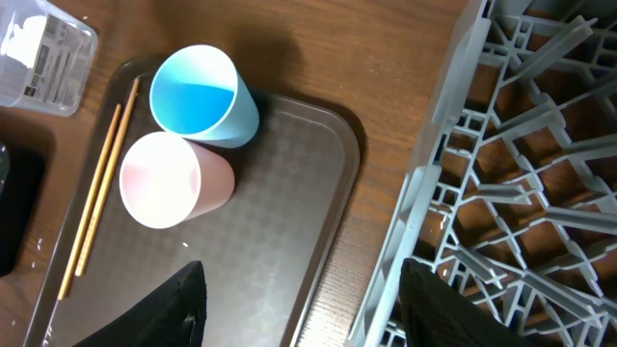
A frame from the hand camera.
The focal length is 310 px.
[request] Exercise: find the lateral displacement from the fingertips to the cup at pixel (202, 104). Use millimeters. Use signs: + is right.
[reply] -102
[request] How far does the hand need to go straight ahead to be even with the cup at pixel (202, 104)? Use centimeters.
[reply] 23.3
